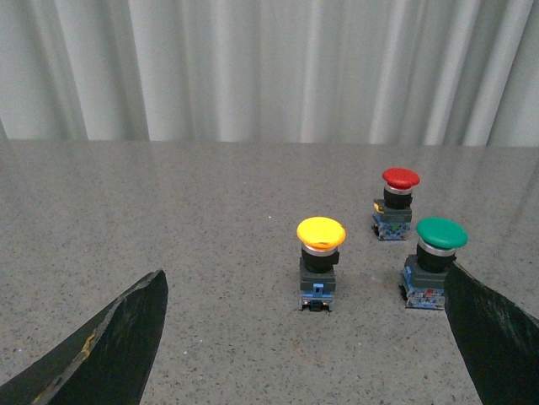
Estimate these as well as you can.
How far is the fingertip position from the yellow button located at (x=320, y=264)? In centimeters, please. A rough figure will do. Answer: 17 cm
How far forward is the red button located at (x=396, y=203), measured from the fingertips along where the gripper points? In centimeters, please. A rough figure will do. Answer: 24 cm
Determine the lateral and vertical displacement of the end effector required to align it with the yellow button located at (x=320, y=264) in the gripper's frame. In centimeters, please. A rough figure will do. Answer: right by 3 cm / down by 11 cm
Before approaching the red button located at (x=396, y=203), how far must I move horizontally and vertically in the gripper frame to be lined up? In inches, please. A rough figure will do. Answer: right by 5 in / down by 4 in
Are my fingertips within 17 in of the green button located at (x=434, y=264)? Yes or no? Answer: yes
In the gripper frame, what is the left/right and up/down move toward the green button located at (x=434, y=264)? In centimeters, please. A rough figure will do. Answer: right by 13 cm / down by 11 cm
